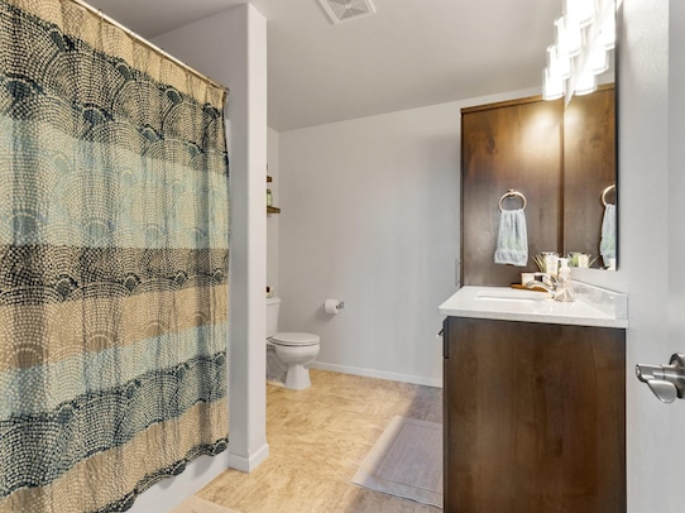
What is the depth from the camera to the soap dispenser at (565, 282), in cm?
177.3
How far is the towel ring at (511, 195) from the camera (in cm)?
243.2
